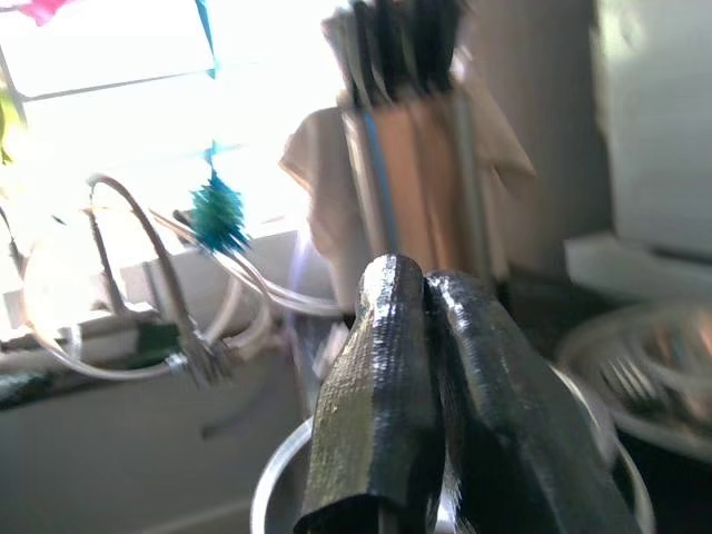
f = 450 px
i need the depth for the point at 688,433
24.8 cm, roughly.
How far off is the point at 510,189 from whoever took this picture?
Looks like 54.9 cm.
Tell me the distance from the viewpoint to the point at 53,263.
Around 55.8 cm.
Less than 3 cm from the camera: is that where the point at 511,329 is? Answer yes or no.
No
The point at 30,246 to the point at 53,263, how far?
I'd say 3.2 cm.
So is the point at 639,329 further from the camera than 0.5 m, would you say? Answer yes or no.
No
